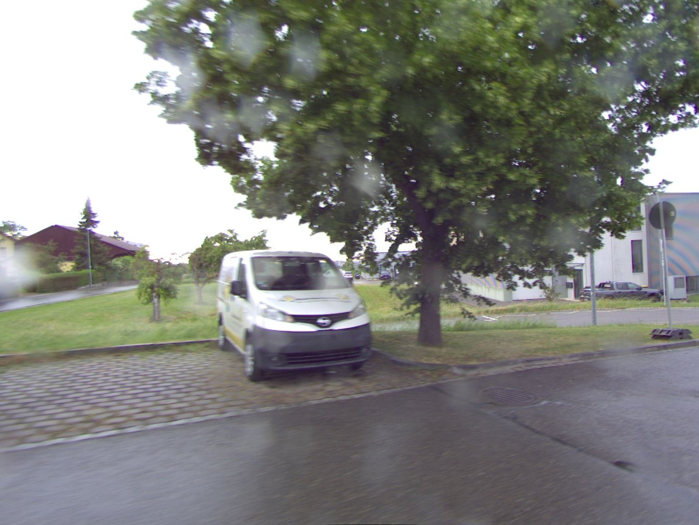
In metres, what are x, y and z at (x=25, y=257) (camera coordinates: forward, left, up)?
(59.35, 42.62, 0.63)

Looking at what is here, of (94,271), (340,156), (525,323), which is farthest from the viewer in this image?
(94,271)

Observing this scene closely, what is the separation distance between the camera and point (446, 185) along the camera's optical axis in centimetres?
517

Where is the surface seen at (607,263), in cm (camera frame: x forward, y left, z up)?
(3507, -2180, -10)

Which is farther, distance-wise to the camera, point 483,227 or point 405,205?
point 405,205

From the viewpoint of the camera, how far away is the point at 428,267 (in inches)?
319

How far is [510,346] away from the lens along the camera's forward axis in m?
7.52

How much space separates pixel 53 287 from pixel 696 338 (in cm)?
6398

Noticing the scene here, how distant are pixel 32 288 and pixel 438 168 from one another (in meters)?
63.1

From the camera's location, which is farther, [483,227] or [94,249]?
[94,249]

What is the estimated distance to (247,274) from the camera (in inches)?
247

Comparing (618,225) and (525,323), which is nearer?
(618,225)

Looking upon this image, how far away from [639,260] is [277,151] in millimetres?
39426

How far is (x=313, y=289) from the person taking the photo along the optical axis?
20.3ft

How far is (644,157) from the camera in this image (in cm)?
643

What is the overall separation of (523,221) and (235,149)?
14.0 ft

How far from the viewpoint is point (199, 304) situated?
38.2m

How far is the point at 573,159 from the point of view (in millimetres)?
6007

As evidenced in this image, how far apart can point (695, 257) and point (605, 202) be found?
36.3 meters

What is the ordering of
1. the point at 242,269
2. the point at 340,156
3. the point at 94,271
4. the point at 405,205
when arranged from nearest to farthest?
the point at 340,156
the point at 242,269
the point at 405,205
the point at 94,271

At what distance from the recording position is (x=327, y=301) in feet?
19.3

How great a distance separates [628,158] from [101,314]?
34.1m

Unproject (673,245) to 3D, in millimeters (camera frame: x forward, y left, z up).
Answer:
(34216, -26877, 1328)
